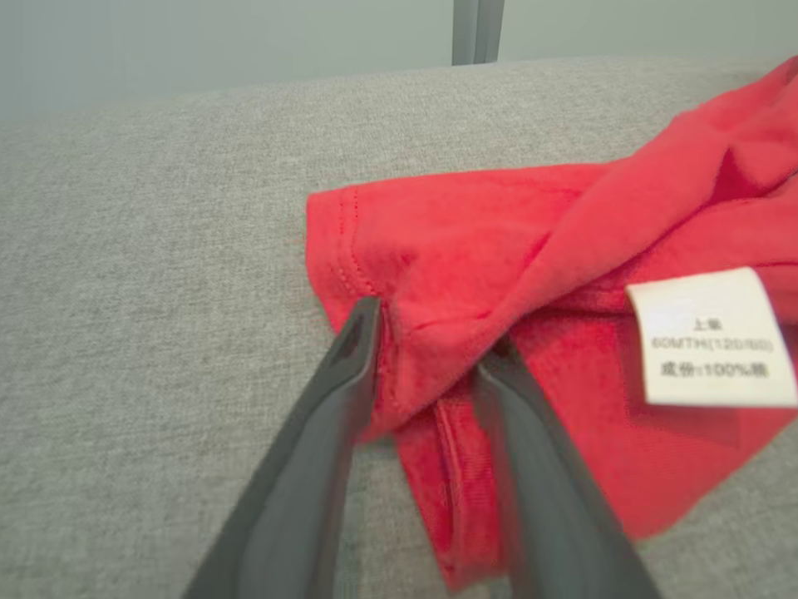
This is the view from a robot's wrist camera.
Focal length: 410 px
How far is the white label from me, looking through this camera? 7.8cm
Before I do anything, I need to know how wide the white label is. 2.6cm
What's the depth to the garment? 11.4cm
